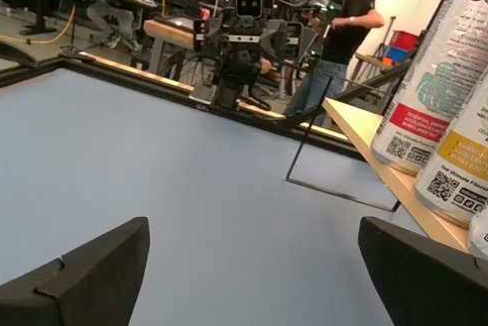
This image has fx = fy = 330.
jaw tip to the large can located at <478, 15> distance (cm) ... 23.6
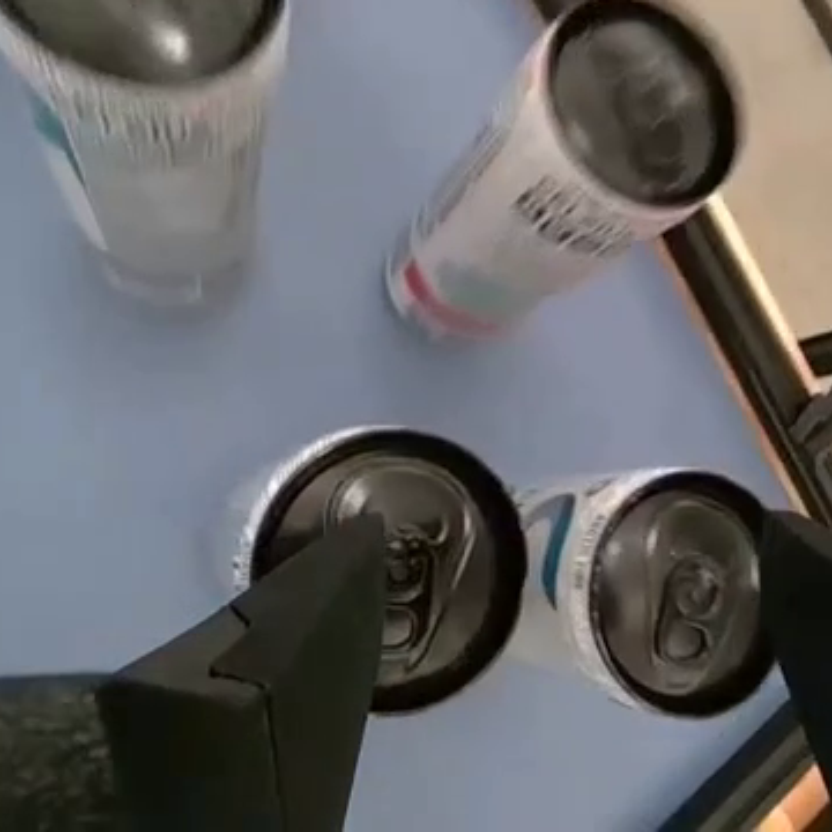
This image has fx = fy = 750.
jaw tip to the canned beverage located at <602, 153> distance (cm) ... 10.3
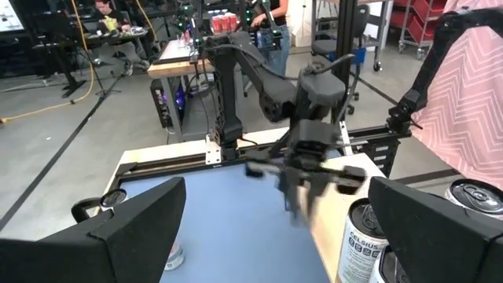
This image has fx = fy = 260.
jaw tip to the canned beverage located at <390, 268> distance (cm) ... 18.8
